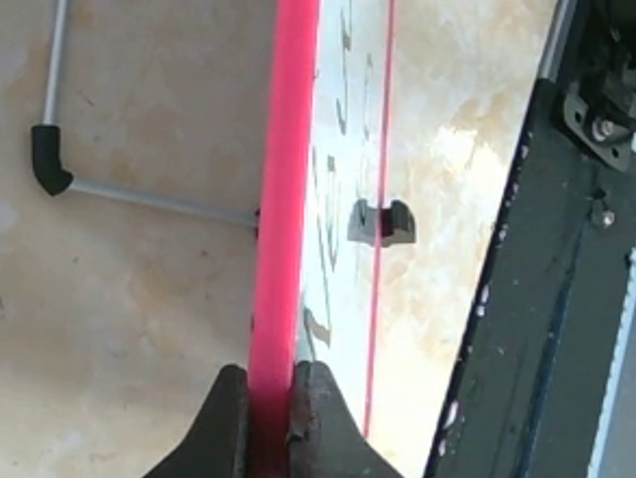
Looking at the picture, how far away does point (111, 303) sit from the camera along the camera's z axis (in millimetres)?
358

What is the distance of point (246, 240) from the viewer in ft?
1.327

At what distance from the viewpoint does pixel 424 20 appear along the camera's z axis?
0.494 m

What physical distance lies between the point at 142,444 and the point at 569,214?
0.306 metres

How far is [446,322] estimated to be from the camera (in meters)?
0.483

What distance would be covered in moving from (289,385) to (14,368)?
0.227 meters

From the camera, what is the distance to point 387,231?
0.411m

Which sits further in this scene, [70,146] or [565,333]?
[565,333]

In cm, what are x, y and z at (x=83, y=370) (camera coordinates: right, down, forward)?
(-8.8, 4.9, 34.7)

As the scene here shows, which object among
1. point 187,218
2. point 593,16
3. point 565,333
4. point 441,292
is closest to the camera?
point 187,218

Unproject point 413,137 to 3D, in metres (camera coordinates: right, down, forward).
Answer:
(0.048, -0.051, 0.480)

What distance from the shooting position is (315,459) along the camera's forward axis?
0.100 m

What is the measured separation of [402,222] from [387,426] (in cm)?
10.3

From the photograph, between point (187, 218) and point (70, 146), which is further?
point (187, 218)

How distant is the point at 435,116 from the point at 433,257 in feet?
0.244

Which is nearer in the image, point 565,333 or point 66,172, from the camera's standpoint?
point 66,172

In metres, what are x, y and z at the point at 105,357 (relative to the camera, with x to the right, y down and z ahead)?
(-0.082, 0.045, 0.354)

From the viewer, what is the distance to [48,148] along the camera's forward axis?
34.3 cm

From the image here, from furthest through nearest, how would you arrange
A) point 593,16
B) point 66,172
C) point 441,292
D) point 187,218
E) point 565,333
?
1. point 593,16
2. point 565,333
3. point 441,292
4. point 187,218
5. point 66,172

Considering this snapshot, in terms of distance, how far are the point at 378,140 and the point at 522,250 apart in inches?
4.67

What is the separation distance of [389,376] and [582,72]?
0.781 feet

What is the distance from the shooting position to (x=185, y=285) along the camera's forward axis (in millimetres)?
382

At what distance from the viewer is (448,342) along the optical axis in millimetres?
482
